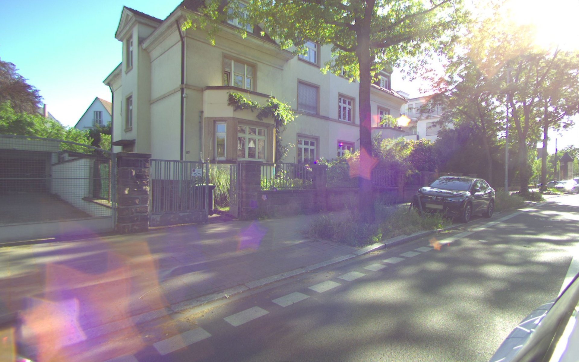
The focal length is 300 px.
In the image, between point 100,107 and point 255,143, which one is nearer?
point 255,143

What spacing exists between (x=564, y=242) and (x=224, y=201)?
405 inches

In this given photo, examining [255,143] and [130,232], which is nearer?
[130,232]

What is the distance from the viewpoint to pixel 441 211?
9691 millimetres

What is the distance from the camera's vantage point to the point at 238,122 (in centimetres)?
1366

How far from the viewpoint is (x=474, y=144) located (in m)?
25.5

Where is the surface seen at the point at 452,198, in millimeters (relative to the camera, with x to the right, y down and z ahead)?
(5798, 679, 10388)

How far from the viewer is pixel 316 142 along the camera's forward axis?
1928 centimetres

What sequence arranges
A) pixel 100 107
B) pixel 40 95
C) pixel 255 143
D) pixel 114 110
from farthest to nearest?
1. pixel 100 107
2. pixel 40 95
3. pixel 114 110
4. pixel 255 143

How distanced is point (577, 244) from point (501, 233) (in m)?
1.61

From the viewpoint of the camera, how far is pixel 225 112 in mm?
13323

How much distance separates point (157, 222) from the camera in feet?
24.8

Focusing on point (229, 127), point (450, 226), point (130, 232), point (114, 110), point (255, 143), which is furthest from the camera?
point (114, 110)

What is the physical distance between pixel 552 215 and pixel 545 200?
12324 millimetres

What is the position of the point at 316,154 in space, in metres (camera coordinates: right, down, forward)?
(1.97, -1.47, 19.30)

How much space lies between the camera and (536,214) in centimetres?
1287

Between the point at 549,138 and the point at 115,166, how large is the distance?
1618 inches

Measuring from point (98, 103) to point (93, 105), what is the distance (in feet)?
3.03

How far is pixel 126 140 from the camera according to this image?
15692mm

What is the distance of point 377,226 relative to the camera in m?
7.62

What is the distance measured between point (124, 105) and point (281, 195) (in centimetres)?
1249

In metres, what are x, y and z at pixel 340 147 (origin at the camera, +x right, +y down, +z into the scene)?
(3.90, -2.02, 21.16)

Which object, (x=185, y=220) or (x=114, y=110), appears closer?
(x=185, y=220)
